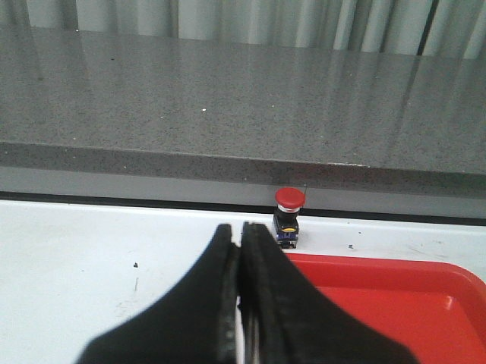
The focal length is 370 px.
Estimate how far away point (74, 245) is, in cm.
47.8
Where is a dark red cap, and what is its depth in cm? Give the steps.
Location: (289, 197)
Edges: (276, 198), (304, 198)
Apparent span = 304 - 276 = 28 px
True span ≈ 3.6 cm
Depth = focal length * true span / apparent span = 370 * 3.6 / 28 = 47.6 cm
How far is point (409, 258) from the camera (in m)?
0.49
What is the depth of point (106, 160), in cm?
51.3
